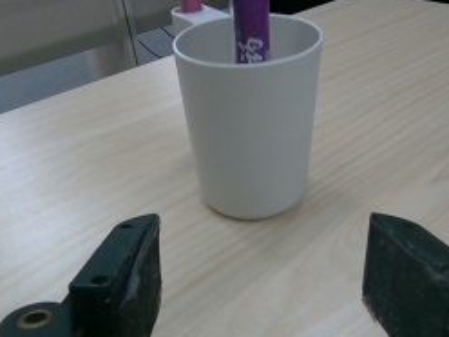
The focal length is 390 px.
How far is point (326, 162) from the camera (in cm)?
27.6
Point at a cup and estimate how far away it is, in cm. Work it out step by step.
Pixel: (248, 115)
Endpoints: (183, 107), (314, 107)
Apparent size = 314 − 183 = 131 px
Physical size ≈ 6.7 cm
Depth = focal length × physical size ÷ apparent size = 390 × 6.7 ÷ 131 = 19.9 cm
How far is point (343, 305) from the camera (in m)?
0.188
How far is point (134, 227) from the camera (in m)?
0.092
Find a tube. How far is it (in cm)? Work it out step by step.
Pixel: (250, 28)
Endpoints: (235, 30), (269, 29)
Apparent size = √((269 − 235)² + (30 − 29)²) = 34 px
Physical size ≈ 1.6 cm
Depth = focal length × physical size ÷ apparent size = 390 × 1.6 ÷ 34 = 18.4 cm
